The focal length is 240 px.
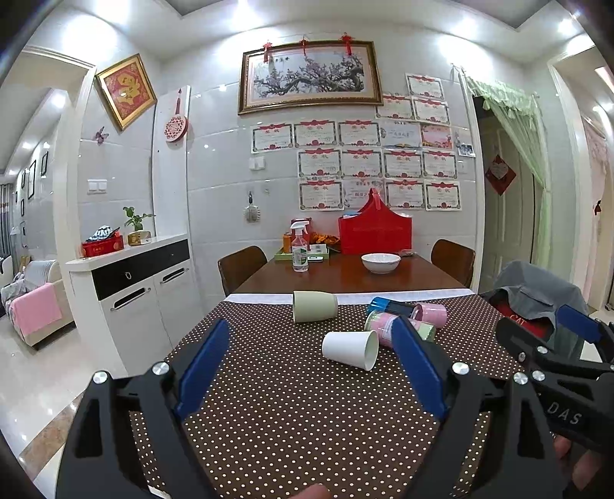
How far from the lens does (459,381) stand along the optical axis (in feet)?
0.21

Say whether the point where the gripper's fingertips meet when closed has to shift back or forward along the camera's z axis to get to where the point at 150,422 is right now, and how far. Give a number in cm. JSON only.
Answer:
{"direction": "back", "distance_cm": 8.5}

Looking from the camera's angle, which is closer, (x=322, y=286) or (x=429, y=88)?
(x=322, y=286)

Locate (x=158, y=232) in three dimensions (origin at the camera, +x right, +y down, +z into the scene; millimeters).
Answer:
(-1185, -195, 1597)

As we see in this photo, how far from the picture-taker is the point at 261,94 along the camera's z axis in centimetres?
132.8

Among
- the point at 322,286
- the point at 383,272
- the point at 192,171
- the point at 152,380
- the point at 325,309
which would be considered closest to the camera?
the point at 152,380

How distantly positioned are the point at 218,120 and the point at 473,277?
221.5 centimetres

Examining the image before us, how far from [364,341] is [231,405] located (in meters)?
0.24

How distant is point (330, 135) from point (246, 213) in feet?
2.49

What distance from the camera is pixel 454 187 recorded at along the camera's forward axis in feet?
4.40

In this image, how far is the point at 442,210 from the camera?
138.9cm

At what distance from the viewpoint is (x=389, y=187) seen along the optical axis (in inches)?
55.13

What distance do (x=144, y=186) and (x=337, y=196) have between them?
144.3 cm

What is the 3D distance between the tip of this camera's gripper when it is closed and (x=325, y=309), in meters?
0.44

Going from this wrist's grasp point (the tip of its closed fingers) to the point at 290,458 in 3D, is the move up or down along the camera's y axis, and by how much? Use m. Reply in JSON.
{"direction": "down", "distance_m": 0.215}

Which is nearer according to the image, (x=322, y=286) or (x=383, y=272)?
(x=322, y=286)

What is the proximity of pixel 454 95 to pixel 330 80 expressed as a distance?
917 mm

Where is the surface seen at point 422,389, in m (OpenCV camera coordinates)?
(0.046, 0.053, 0.076)

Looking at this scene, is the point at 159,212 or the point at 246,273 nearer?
the point at 246,273

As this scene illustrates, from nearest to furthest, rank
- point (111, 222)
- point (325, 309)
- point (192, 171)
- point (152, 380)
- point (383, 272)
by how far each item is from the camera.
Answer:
point (152, 380), point (325, 309), point (383, 272), point (111, 222), point (192, 171)

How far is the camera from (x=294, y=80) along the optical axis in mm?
1282

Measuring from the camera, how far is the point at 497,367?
11.94 inches

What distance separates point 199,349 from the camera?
0.09 meters

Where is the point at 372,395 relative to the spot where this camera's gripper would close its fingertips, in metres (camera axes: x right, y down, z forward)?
(0.103, 0.186, 0.191)

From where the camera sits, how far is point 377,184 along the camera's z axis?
1.41 m

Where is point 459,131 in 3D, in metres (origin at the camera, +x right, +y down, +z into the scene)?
(1.062, -0.877, 1.238)

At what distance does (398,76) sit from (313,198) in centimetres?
109.1
